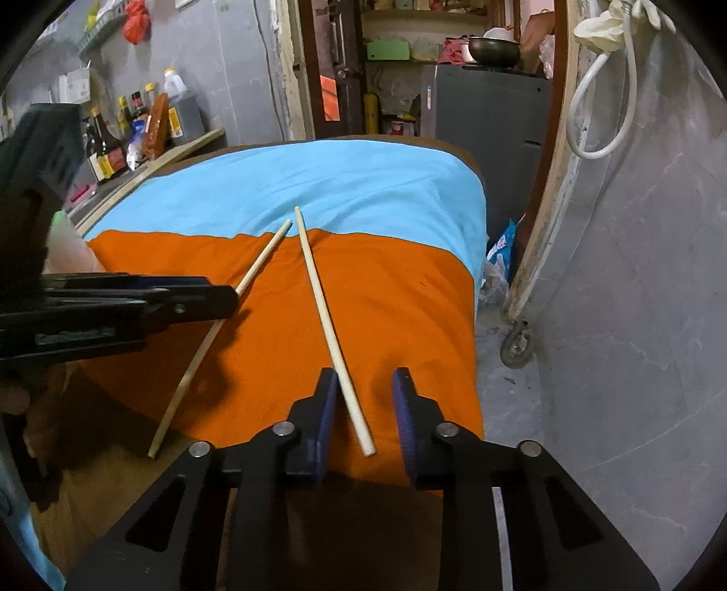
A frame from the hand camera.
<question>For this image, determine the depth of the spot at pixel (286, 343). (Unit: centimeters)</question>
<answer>14.1 centimeters</answer>
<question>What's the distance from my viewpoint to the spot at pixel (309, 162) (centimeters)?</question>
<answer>25.8 centimeters</answer>
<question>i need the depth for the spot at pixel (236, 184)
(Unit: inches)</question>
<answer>10.1 inches</answer>
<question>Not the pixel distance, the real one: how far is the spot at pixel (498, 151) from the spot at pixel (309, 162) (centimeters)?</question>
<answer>92.9 centimeters</answer>
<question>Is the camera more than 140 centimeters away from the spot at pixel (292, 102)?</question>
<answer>no</answer>
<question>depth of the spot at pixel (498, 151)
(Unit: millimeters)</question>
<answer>850 millimeters</answer>
